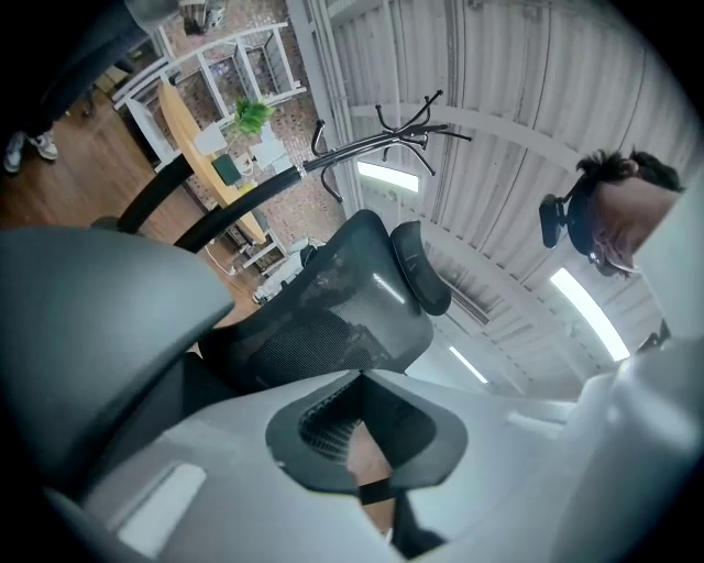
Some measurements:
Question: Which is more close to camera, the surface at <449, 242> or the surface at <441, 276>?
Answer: surface at <449, 242>

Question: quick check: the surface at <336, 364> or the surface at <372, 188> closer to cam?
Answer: surface at <336, 364>

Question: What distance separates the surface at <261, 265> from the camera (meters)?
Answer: 2.89

